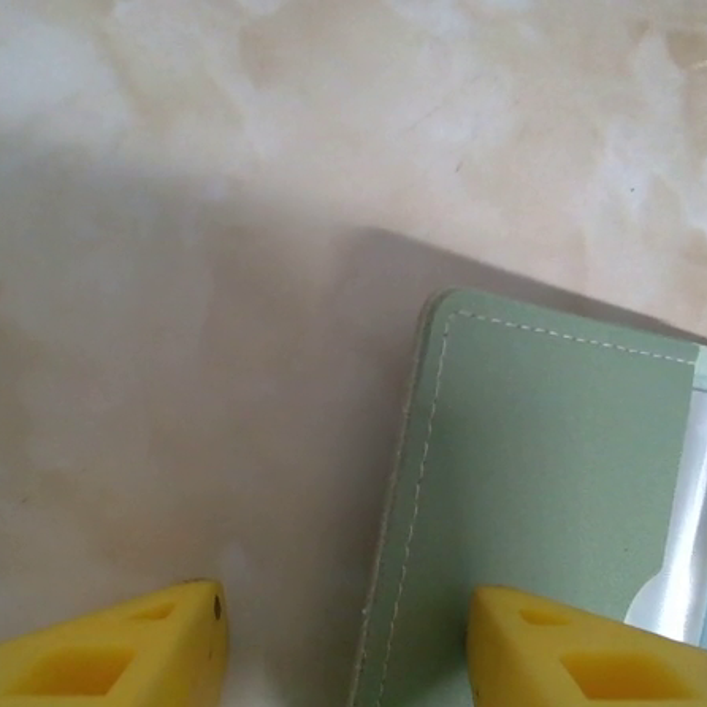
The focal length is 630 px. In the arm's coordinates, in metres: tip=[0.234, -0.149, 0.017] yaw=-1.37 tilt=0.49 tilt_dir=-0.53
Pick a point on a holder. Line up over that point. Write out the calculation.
Holder: pixel (544, 460)
Spot straight below the gripper: (348, 613)
Gap right in the picture ≈ 0.031 m
Gap up in the picture ≈ 0.022 m
Picture right, in the arm's axes = (cos(yaw), sin(yaw)) = (cos(-1.37), sin(-1.37)) = (0.199, -0.980)
Picture up, in the arm's axes = (-sin(yaw), cos(yaw)) = (0.980, 0.199)
Move = gap right * picture right + gap up * picture up = 0.031 * (0.199, -0.980) + 0.022 * (0.980, 0.199) = (0.028, -0.026) m
New position = tip + move = (0.234, -0.149) + (0.028, -0.026) = (0.262, -0.175) m
Length of the move = sqrt(0.028^2 + (-0.026)^2) = 0.038 m
Lined up already (within 0.02 m)? 0.038 >= 0.02, so no
